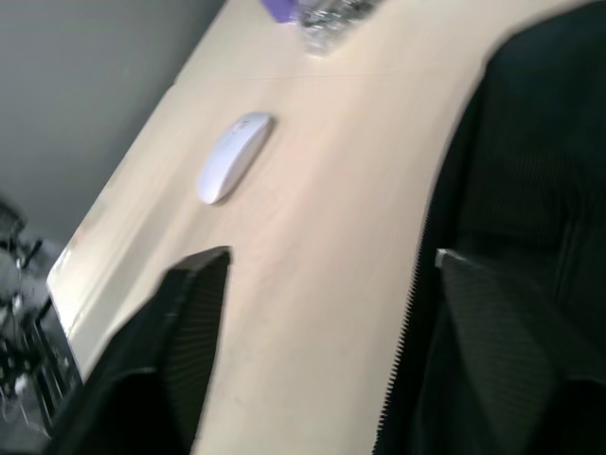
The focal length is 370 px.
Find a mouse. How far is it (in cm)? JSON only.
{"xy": [234, 152], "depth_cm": 37.9}
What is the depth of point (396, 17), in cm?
34.0
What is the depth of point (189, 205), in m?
0.402
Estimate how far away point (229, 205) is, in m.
0.354
